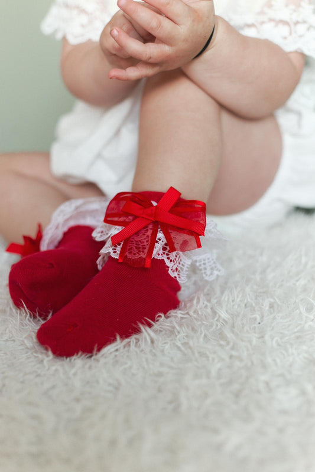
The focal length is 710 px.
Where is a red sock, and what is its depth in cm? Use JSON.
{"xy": [127, 276], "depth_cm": 45.2}
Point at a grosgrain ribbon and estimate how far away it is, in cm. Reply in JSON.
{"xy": [157, 220], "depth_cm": 45.3}
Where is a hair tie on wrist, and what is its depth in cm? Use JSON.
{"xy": [206, 43], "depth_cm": 48.0}
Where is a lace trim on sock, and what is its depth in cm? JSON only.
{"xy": [163, 251], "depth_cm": 45.9}
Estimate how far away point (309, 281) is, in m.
0.486
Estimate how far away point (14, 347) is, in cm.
43.6
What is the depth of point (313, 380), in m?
0.380
